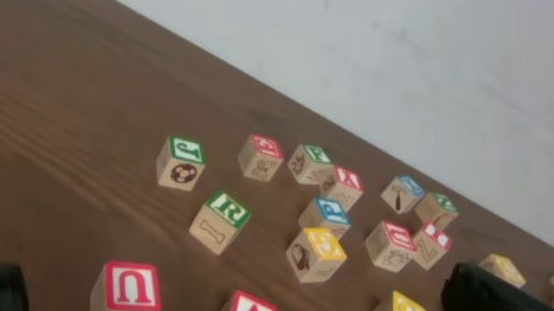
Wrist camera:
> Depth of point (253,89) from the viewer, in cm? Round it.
59
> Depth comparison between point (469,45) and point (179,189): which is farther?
point (469,45)
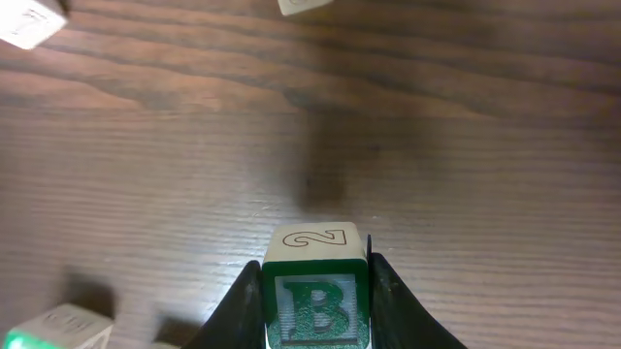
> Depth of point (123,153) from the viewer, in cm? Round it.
17
